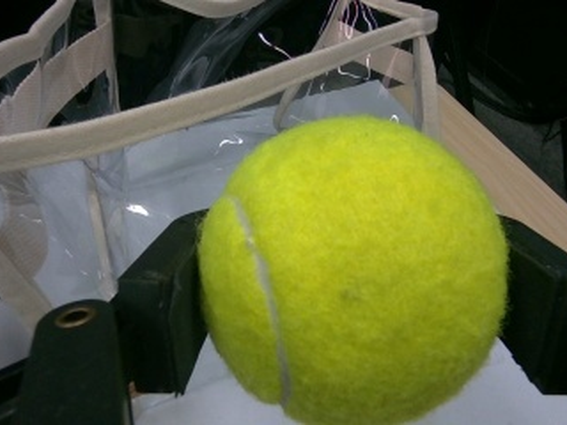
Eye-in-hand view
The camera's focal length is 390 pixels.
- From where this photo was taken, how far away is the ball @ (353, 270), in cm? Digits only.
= 6.0
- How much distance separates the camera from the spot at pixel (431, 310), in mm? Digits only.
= 60
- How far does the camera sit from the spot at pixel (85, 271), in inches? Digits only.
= 12.9
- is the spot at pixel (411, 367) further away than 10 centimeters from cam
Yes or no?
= No.
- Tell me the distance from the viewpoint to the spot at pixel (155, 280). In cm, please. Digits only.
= 6.7
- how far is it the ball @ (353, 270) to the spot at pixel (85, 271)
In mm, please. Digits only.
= 321
